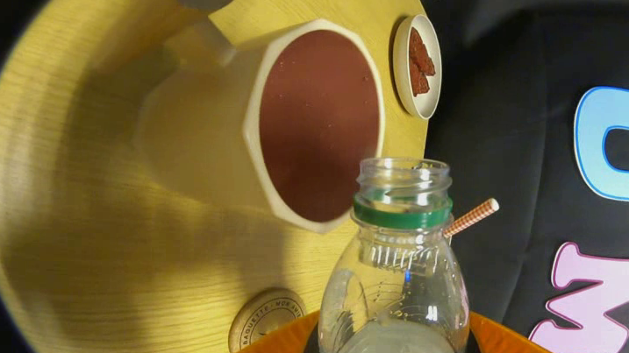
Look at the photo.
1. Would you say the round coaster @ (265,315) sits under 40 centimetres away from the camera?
yes
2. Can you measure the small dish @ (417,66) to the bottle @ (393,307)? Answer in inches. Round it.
18 inches
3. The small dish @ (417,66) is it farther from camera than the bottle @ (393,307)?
yes
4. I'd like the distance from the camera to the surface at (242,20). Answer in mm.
192 millimetres
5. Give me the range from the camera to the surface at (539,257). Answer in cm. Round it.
40 centimetres
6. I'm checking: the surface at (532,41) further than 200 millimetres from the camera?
yes
